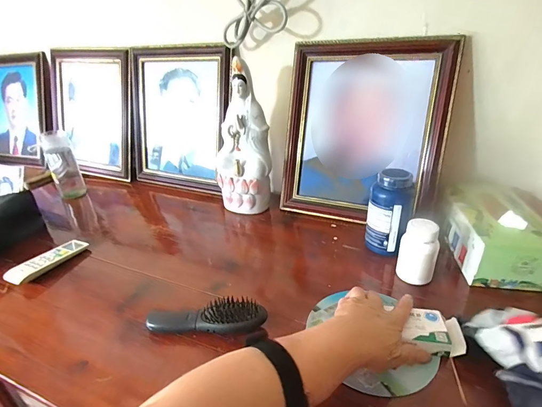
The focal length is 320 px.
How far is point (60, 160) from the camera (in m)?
0.823
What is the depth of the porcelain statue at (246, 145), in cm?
70.5
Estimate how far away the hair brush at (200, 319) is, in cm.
43.4
